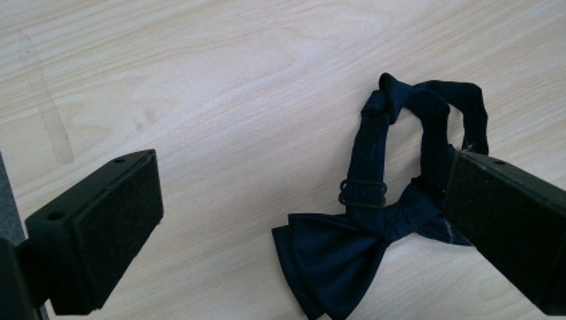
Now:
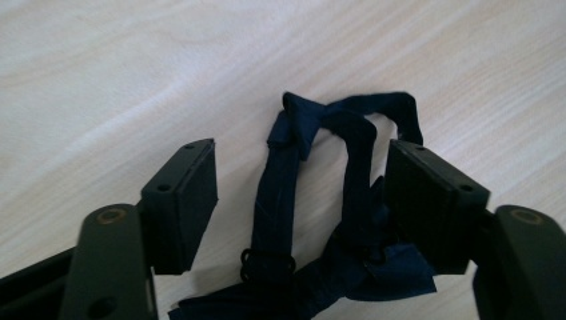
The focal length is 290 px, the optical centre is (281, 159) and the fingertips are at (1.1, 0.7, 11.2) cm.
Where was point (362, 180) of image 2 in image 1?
[440, 141]
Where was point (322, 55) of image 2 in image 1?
[407, 56]
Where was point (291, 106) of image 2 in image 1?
[387, 82]
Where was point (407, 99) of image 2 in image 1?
[476, 90]
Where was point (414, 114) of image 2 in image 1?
[479, 102]
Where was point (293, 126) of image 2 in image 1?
[388, 96]
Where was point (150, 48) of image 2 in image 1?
[283, 39]
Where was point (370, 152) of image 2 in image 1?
[445, 122]
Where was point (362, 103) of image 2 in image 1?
[440, 88]
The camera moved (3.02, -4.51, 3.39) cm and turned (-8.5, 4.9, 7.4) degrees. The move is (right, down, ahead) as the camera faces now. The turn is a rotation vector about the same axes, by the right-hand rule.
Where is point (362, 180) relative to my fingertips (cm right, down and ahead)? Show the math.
Match in image 1: (440, 141)
Lens distortion: small
Corrected for the turn = (440, 141) rotated by (8.5, -4.9, -7.4) degrees = (406, 80)
Shift in y = 80 - 180 = -100 px
Pixels from centre = 80 - 159 = -79 px
Depth = (focal length × move down - pixels from centre × move ahead) / shift = (290 × (-4.51) - (-79) × 3.39) / (-100) = (-1307.9 - (-267.81)) / (-100) = -1040.09 / (-100) = 10.4 cm
Right of the camera = (x - centre x) × depth / focal length = (362 - 281) × 10.4 / 290 = 2.9 cm
Down from the camera = (y - centre y) × depth / focal length = (180 - 159) × 10.4 / 290 = 0.8 cm
From the fingertips = (right, down, depth) - fingertips = (2.9, 0.8, 10.4) - (1.1, 0.7, 11.2) = (1.8, 0.1, -0.8) cm
Between the fingers? yes
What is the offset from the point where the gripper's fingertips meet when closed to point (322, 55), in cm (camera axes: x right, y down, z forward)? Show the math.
Match in image 1: (407, 56)
Lens distortion: small
Corrected for the turn = (407, 56) rotated by (8.5, -4.9, -7.4) degrees = (369, -6)
Shift in y = -6 - 55 = -61 px
Pixels from centre = -6 - 159 = -165 px
Depth = (focal length × move down - pixels from centre × move ahead) / shift = (290 × (-4.51) - (-165) × 3.39) / (-61) = (-1307.9 - (-559.35)) / (-61) = -748.55 / (-61) = 12.3 cm
Right of the camera = (x - centre x) × depth / focal length = (322 - 281) × 12.3 / 290 = 1.7 cm
Down from the camera = (y - centre y) × depth / focal length = (55 - 159) × 12.3 / 290 = -4.4 cm
From the fingertips = (right, down, depth) - fingertips = (1.7, -4.4, 12.3) - (1.1, 0.7, 11.2) = (0.6, -5.1, 1.1) cm
Between the fingers? no
